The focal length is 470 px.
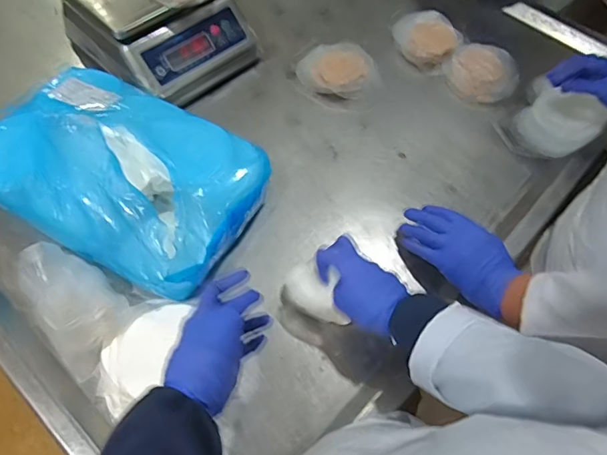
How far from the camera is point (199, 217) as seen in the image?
60.9 centimetres

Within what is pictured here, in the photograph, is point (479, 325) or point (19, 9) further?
point (19, 9)

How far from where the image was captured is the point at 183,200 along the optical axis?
0.618 meters

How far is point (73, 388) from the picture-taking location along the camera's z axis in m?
0.565

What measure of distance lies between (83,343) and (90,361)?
0.025m

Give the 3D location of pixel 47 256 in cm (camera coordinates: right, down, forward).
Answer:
(-30.8, 3.5, 56.5)

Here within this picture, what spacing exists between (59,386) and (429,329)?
43.3 centimetres

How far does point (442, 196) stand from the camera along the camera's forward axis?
747mm

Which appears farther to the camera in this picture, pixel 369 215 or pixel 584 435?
pixel 369 215

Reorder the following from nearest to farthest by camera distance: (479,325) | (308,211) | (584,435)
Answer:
(584,435), (479,325), (308,211)

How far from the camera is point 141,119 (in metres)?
0.666

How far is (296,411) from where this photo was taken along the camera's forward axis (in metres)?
0.569

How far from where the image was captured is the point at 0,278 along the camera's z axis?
0.613 meters

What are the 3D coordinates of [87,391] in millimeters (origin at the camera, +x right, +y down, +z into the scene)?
(-261, 199, 570)

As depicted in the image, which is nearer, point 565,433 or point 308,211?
point 565,433

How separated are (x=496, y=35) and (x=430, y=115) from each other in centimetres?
38.5

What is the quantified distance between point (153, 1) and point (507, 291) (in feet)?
2.231

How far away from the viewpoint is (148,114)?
67.7 cm

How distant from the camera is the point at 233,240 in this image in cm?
65.8

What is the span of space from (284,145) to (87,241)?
33.8 centimetres

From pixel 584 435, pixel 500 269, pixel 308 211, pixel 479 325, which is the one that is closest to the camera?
pixel 584 435

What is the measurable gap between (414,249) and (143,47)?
0.529m

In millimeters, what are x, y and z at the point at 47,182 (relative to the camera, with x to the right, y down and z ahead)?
(-333, -59, 614)
